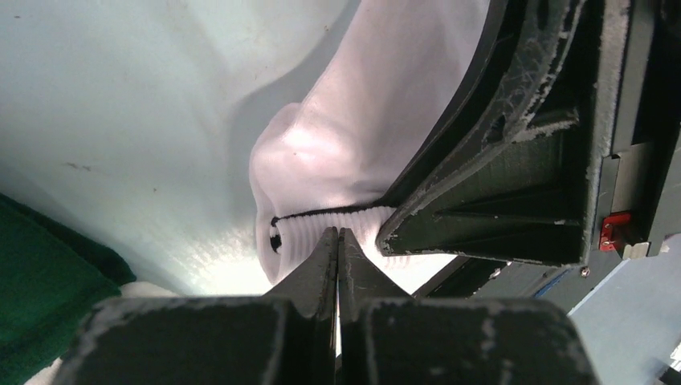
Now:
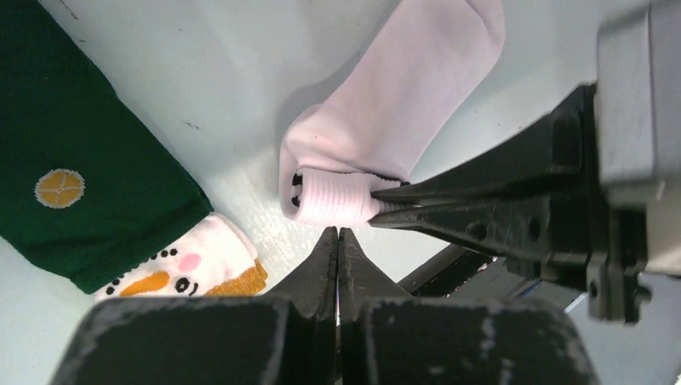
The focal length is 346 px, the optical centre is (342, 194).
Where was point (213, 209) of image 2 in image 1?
[134, 278]
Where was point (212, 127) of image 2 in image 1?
[112, 164]
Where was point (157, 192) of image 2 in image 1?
[28, 285]
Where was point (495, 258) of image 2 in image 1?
[509, 262]
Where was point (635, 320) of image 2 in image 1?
moved
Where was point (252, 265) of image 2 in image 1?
hidden
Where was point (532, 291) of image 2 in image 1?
[549, 288]
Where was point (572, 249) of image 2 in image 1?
moved
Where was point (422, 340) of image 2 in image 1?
on the gripper
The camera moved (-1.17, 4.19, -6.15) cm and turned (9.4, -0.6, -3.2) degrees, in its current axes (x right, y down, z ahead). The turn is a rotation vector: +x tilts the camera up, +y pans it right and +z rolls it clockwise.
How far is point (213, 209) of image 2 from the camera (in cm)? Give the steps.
Same point in image 1: (134, 278)
Lens distortion: small
With the camera's turn undone = (134, 278) rotated by (-9.4, 0.6, 3.2) degrees = (122, 328)
Parallax in y = 328 - 209 = 119 px
Pixels from centre = 328 - 194 = 134 px
Depth = (focal length * move down - pixels from centre * move ahead) / parallax = (346 * 4.19 - 134 * (-6.15)) / 119 = (1449.74 - (-824.1)) / 119 = 2273.84 / 119 = 19.1 cm
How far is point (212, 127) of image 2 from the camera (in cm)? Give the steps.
Same point in image 1: (112, 164)
Lens distortion: small
With the camera's turn undone = (112, 164) rotated by (-9.4, 0.6, 3.2) degrees = (118, 208)
Parallax in x = 118 - 212 = -94 px
Pixels from centre = 118 - 342 = -224 px
Depth = (focal length * move right - pixels from centre * move ahead) / parallax = (346 * (-1.17) - (-224) * (-6.15)) / (-94) = (-404.82 - 1377.6) / (-94) = -1782.42 / (-94) = 19.0 cm
